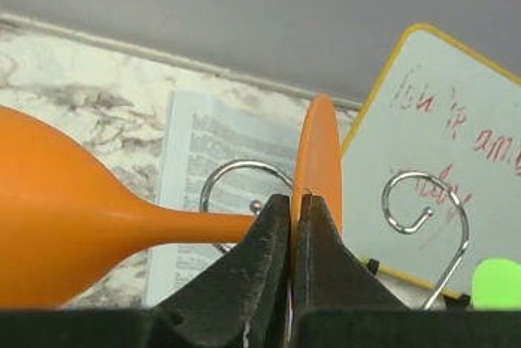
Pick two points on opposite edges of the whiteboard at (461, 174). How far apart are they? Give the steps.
True span ≈ 27.7 cm
Edges: (401, 276), (518, 79)
Apparent span = √((518 − 401)² + (276 − 79)²) = 229 px
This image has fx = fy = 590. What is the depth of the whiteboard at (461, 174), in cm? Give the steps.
Depth = focal length × true span ÷ apparent span = 590 × 27.7 ÷ 229 = 71.4 cm
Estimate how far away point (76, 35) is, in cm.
67.0
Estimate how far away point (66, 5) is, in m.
0.645
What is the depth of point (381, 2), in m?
0.728
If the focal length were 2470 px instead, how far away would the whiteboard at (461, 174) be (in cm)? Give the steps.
Depth = focal length × true span ÷ apparent span = 2470 × 27.7 ÷ 229 = 298.8 cm
